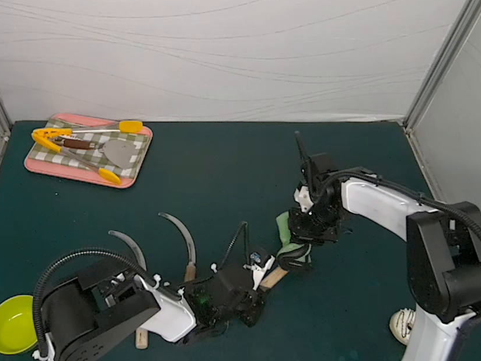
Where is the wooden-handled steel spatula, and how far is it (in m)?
(121, 153), 1.152 m
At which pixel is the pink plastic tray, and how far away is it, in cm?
(108, 151), 114.5 cm
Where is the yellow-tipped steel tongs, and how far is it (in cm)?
(133, 127), 121.1 cm
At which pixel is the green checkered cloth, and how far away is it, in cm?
(80, 143), 117.1 cm
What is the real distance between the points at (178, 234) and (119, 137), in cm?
35.1
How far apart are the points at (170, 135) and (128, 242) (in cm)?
35.1
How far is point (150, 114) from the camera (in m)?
1.249
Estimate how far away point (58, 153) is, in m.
1.136
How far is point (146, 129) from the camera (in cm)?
121.4
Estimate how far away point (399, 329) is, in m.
0.839
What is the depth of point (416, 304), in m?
0.565
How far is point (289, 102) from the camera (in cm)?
123.8
